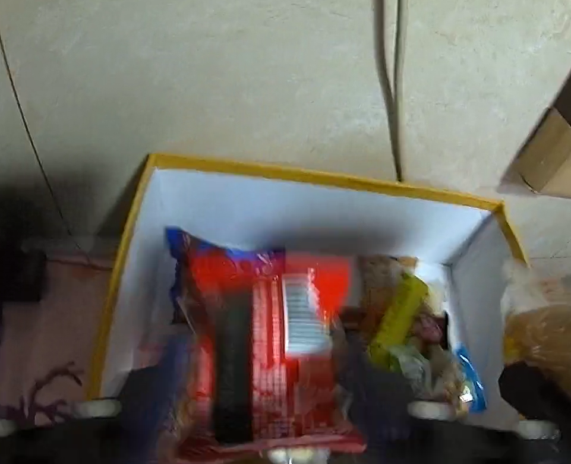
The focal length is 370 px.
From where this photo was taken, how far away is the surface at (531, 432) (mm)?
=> Around 65 millimeters.
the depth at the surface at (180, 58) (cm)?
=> Around 21.9 centimeters.
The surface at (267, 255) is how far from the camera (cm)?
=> Around 35.5 centimeters.
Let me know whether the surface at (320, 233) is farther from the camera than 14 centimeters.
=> Yes.
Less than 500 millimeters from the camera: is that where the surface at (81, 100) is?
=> Yes.
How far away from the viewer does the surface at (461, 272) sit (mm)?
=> Around 371 millimeters.
